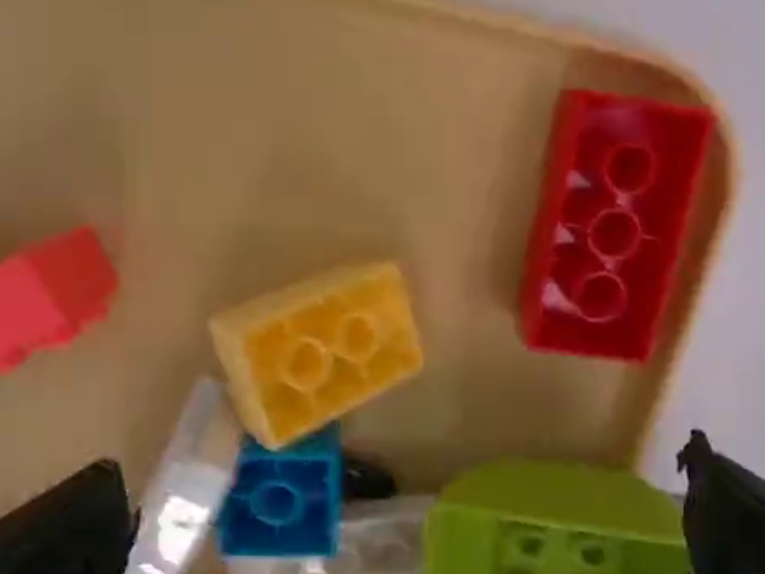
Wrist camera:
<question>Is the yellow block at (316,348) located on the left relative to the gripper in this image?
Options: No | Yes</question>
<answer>Yes</answer>
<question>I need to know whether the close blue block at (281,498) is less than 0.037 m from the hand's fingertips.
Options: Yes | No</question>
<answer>No</answer>
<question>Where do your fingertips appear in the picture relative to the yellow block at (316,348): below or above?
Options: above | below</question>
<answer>below</answer>
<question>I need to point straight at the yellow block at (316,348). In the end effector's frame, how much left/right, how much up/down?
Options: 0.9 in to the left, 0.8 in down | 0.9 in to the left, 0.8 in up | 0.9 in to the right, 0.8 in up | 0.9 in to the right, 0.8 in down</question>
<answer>0.9 in to the left, 0.8 in down</answer>
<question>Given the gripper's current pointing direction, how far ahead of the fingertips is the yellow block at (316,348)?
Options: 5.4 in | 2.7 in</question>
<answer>2.7 in</answer>
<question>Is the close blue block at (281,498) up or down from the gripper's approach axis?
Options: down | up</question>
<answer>down</answer>
